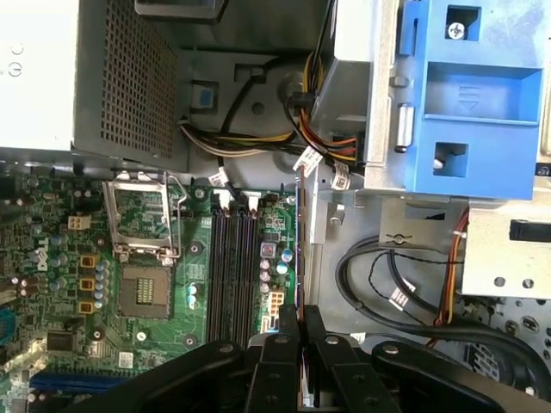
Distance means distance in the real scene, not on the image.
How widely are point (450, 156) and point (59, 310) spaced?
298 millimetres

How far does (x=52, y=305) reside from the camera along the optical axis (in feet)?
0.890

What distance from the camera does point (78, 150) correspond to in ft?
0.415

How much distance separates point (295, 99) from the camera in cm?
20.2

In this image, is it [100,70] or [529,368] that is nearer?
[100,70]

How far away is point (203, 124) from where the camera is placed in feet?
0.891

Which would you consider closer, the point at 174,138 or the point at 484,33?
the point at 484,33

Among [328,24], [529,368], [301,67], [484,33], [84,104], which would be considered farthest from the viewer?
[301,67]

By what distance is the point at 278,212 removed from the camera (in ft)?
0.869

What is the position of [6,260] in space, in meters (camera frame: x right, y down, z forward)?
(-0.216, 0.040, 0.270)

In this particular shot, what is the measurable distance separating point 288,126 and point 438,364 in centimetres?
21.0

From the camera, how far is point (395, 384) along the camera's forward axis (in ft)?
0.327

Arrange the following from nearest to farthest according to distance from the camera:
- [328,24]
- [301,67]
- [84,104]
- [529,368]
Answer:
[84,104], [328,24], [529,368], [301,67]

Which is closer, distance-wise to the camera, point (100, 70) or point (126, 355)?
point (100, 70)

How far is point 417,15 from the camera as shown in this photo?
0.367 ft

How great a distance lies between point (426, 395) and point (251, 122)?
224 millimetres

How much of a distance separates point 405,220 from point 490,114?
115 millimetres

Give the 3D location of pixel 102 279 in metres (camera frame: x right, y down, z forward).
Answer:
(-0.135, 0.054, 0.263)

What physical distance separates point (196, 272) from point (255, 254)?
50mm

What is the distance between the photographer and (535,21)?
4.19 inches

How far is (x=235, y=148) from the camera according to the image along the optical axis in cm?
26.3

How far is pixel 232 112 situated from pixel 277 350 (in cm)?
20.7

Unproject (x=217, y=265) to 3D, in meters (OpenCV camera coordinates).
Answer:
(-0.045, 0.043, 0.262)
